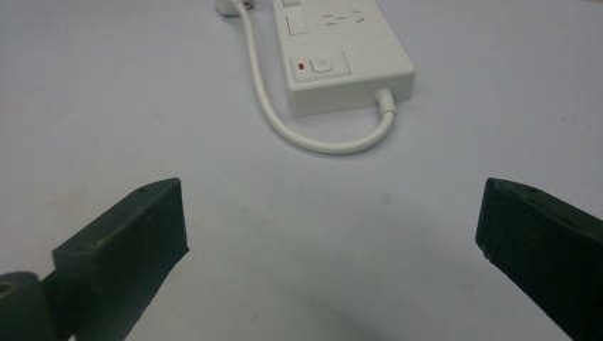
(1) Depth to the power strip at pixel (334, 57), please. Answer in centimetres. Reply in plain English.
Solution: Approximately 21.4 cm.
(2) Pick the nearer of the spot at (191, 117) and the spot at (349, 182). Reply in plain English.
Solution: The spot at (349, 182) is closer to the camera.
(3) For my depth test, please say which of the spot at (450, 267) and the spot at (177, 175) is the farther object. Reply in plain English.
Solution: The spot at (177, 175) sits farther back.
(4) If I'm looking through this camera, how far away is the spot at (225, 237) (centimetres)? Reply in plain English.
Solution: Roughly 16.8 cm from the viewpoint.
